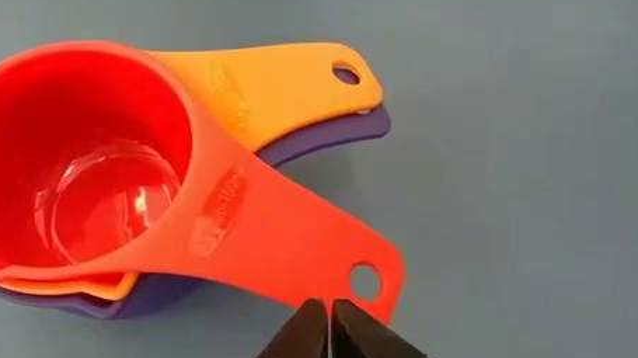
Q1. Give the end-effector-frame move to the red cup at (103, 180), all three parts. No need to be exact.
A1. left by 73 millimeters / up by 22 millimeters / forward by 54 millimeters

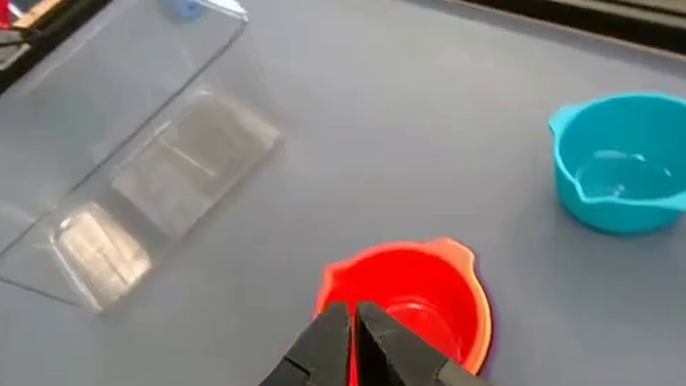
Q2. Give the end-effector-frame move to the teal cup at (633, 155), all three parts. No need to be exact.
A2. right by 165 millimeters / up by 16 millimeters / forward by 158 millimeters

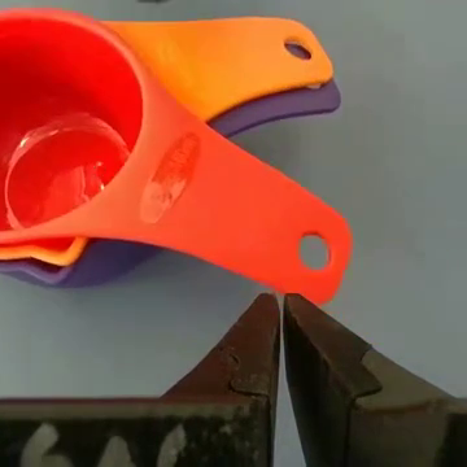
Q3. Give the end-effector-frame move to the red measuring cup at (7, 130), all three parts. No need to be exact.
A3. left by 91 millimeters / up by 41 millimeters / forward by 51 millimeters

